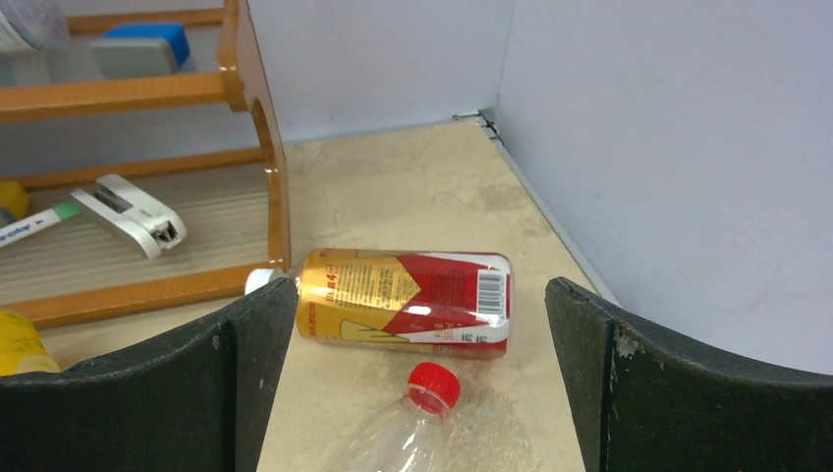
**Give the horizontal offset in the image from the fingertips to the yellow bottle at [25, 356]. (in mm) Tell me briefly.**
From here, 227 mm to the left.

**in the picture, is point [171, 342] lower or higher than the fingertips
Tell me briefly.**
Point [171, 342] is lower in the picture.

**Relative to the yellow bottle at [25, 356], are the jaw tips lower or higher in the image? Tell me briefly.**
The jaw tips are higher in the image.

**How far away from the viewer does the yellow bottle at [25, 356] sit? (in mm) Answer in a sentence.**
The camera is 239 mm from the yellow bottle at [25, 356].

